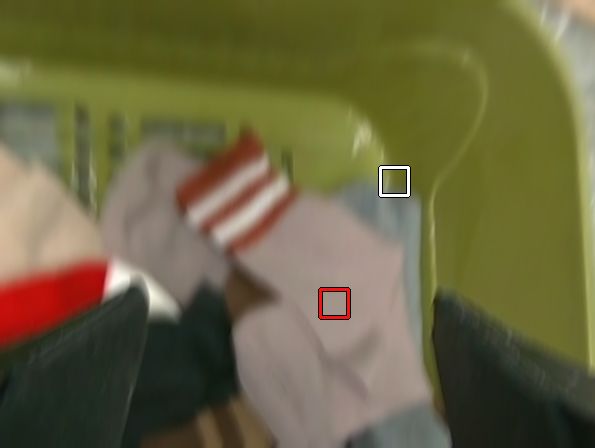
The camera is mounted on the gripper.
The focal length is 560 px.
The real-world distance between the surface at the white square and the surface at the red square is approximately 106 millimetres.
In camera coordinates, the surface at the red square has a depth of 317 millimetres.
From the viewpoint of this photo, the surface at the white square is 379 millimetres away.
